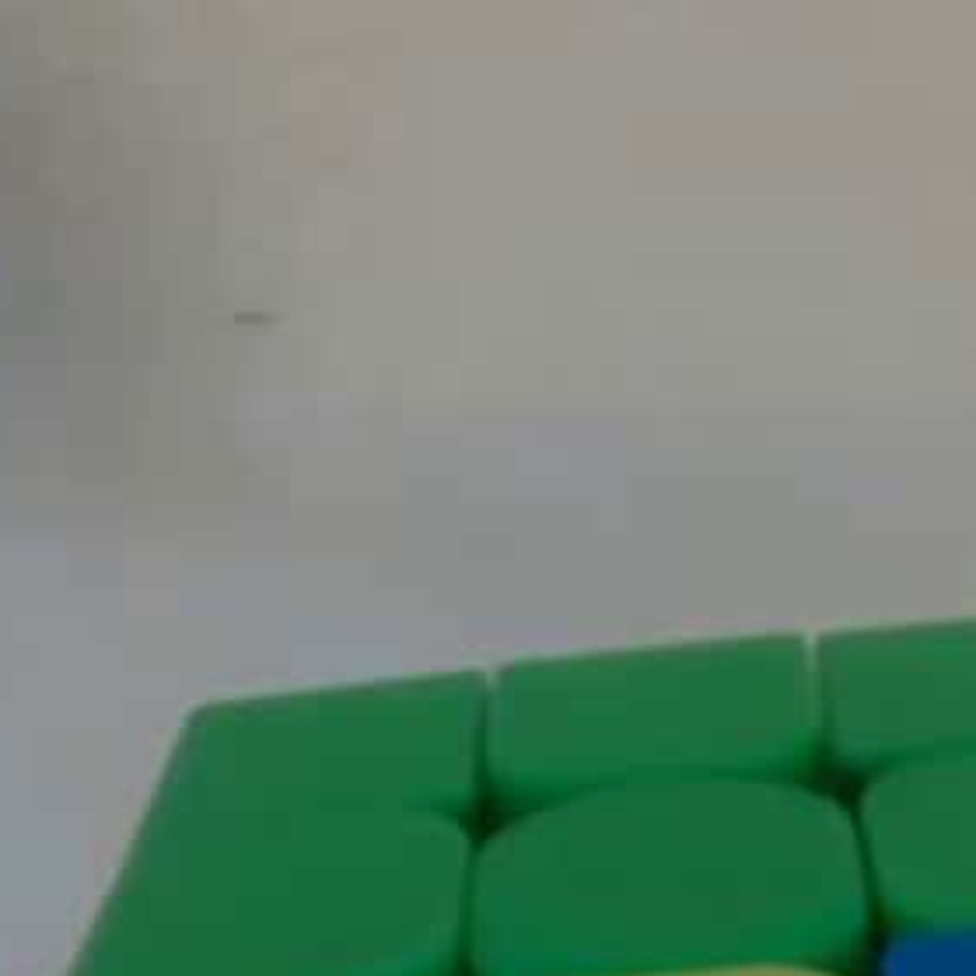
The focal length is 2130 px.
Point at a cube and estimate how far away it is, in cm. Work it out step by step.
Position in the image: (645, 879)
Edges: (473, 896), (861, 874)
Span in the image = √((861 − 473)² + (896 − 874)²) = 389 px
Real span ≈ 1.8 cm
Depth = focal length × real span / span in the image = 2130 × 1.8 / 389 = 9.9 cm
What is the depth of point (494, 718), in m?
0.120
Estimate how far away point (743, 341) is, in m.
0.274
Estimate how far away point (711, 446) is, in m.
0.277
